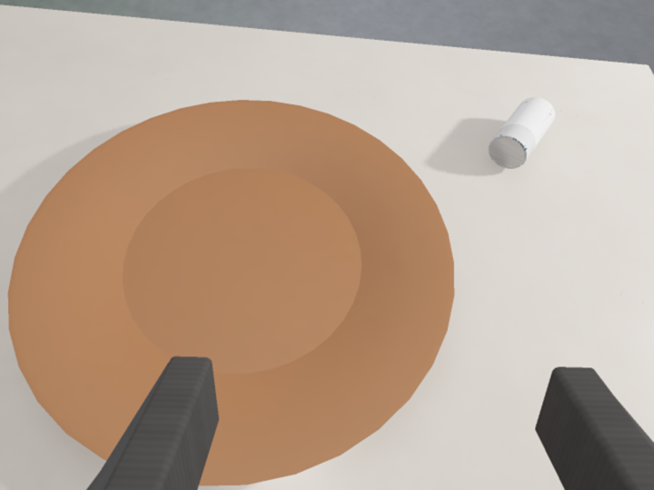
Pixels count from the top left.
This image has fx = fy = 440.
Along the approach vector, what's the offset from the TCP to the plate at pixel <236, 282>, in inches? Ignoring sideways offset, the plate at pixel <236, 282> is ahead of the fingertips along the tool axis by 5.4 in.
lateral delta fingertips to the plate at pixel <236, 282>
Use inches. Relative to the jaws, the side-to-side position of the plate at pixel <236, 282> is 2.5 in left.
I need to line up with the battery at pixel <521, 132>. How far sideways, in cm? Laterally, the battery at pixel <521, 132> lies away from the gripper tips by 11.0 cm right.
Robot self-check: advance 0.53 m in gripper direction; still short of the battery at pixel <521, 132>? Nope
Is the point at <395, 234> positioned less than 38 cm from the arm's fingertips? Yep
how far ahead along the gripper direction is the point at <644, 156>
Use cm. The approach-axis offset between the TCP and the point at <644, 156> is 25.2 cm.
